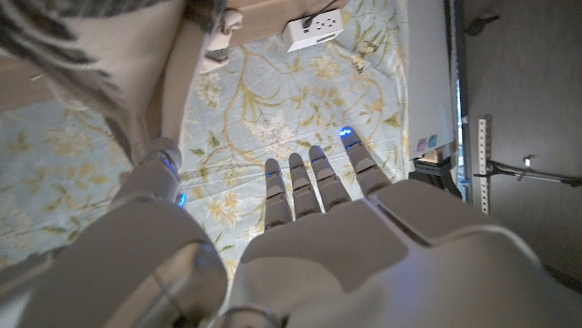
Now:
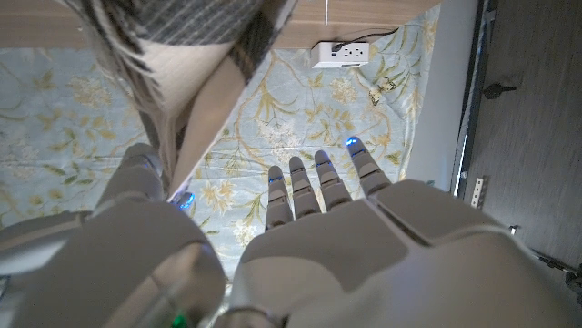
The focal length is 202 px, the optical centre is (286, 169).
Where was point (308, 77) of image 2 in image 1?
[286, 63]
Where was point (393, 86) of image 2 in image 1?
[374, 47]
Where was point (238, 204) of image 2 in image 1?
[246, 212]
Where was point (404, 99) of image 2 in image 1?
[389, 58]
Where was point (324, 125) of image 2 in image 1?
[313, 107]
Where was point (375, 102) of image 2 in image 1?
[359, 69]
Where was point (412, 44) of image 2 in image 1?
out of view
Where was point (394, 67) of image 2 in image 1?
[370, 28]
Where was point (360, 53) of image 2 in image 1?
[333, 22]
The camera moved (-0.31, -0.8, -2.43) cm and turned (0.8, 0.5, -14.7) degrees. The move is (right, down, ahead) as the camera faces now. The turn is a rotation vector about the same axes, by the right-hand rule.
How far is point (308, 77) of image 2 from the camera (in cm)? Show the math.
Match in image 1: (286, 63)
Lens distortion: small, but non-square pixels can throw off triangulation
Estimated depth ~ 59.1 cm
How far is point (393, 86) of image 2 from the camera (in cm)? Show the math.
Match in image 1: (374, 47)
Lens distortion: small, but non-square pixels can throw off triangulation
Estimated depth ~ 62.4 cm
